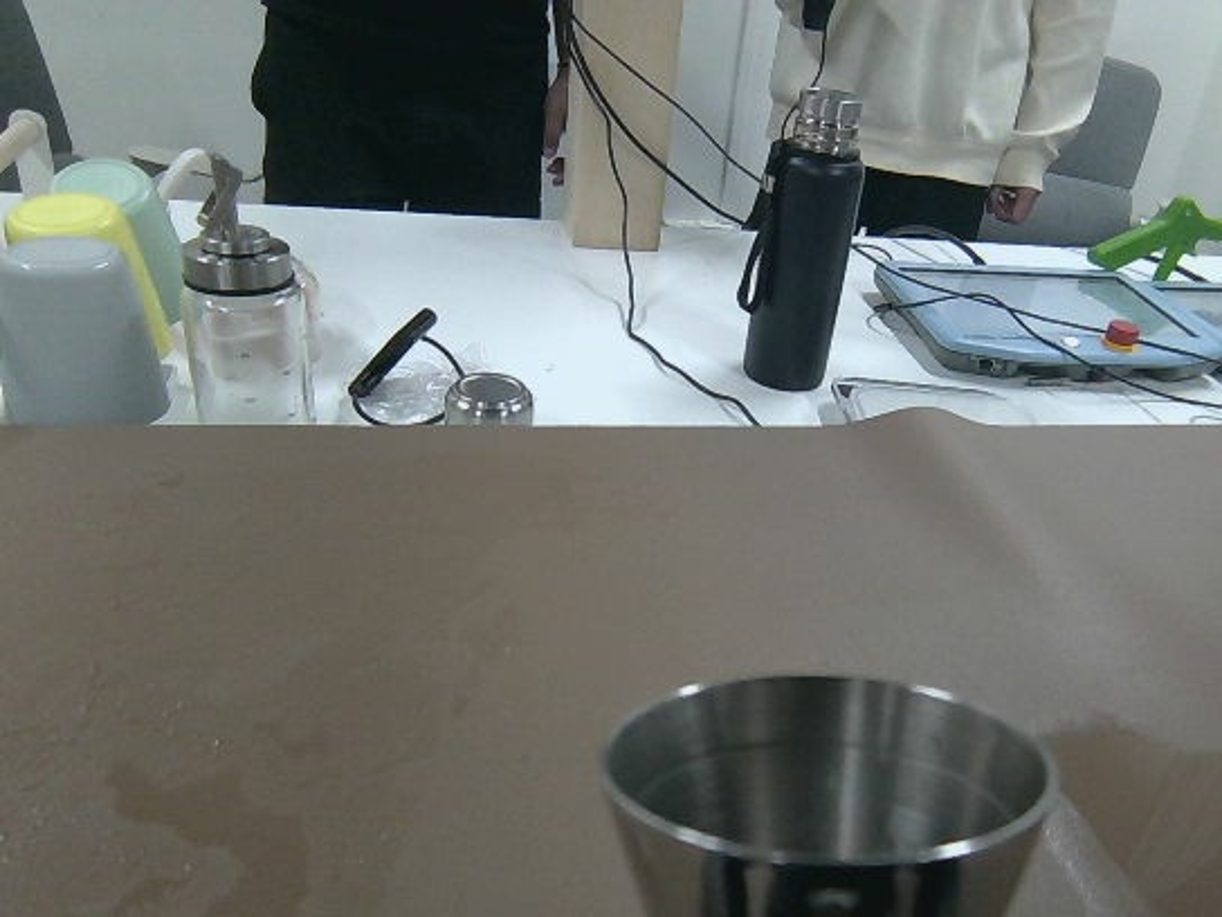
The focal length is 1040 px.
will need to grip the black bottle seen at 803,250, how wide is it
The black bottle seen at 803,250 measures 7.0cm across.
Depth estimate for the white desk seen at 654,371, please.
From where the picture was taken, the white desk seen at 654,371 is about 86.2cm away.
How far back from the lens is the black bottle seen at 803,250?
The black bottle seen at 803,250 lies at roughly 80.4cm from the camera.
Can you estimate how long the black bottle seen at 803,250 is?
In the real world, the longest dimension of the black bottle seen at 803,250 is about 22.9cm.
